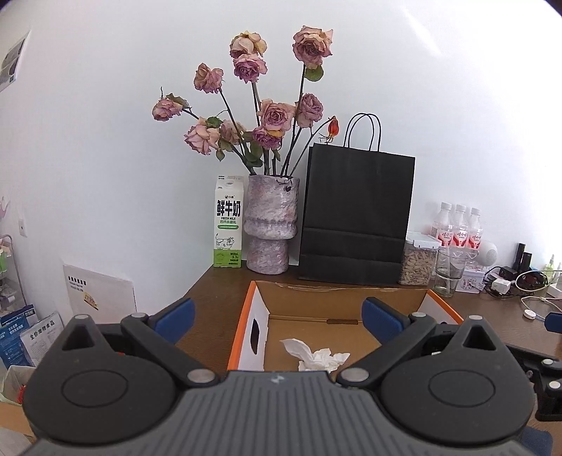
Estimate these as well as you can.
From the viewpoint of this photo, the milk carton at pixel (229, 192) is 623 millimeters away.
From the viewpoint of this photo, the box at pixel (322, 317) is 441 millimeters away.
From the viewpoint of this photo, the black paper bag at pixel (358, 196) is 586 millimeters away.
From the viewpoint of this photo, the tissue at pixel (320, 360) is 311 millimeters away.
